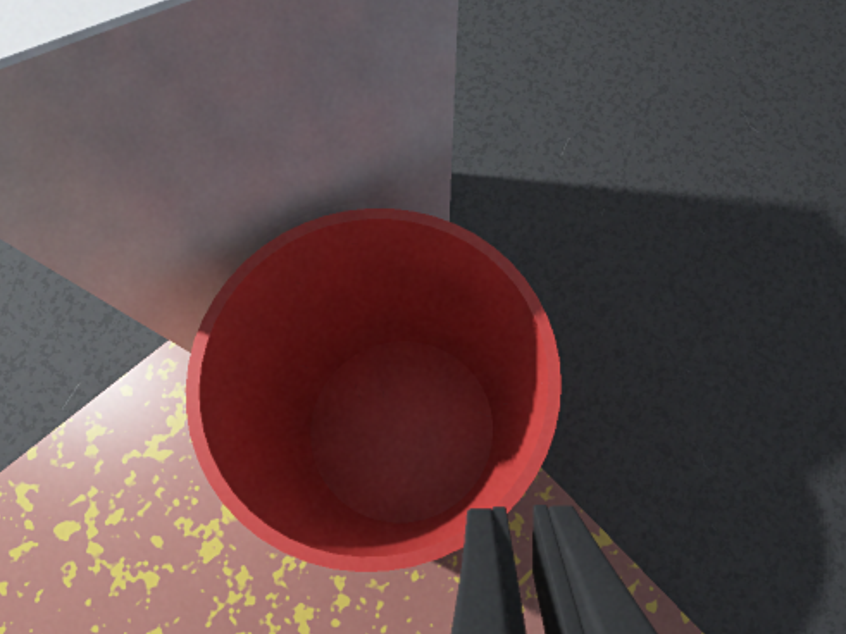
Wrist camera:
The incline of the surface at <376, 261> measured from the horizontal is 89 deg.
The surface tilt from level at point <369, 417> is 0 deg.
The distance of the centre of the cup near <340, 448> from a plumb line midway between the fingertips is 0.049 meters.
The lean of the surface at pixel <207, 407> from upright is 1 deg.
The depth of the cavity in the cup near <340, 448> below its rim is 0.100 meters.
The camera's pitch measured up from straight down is 20 deg.
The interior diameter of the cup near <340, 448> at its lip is 0.088 meters.
